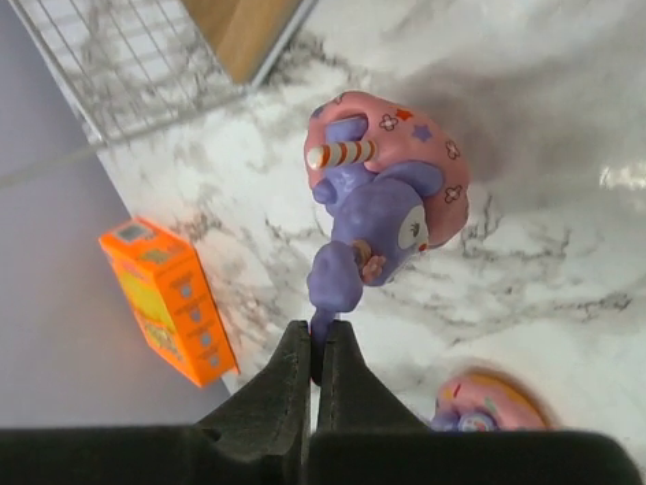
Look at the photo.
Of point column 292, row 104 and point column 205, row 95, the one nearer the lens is point column 292, row 104.
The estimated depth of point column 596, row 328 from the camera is 7.7 inches.
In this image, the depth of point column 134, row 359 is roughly 22.0 inches.
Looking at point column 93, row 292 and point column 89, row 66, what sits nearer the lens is point column 89, row 66.
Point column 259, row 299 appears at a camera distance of 16.1 inches.
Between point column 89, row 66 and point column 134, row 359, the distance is 11.4 inches.
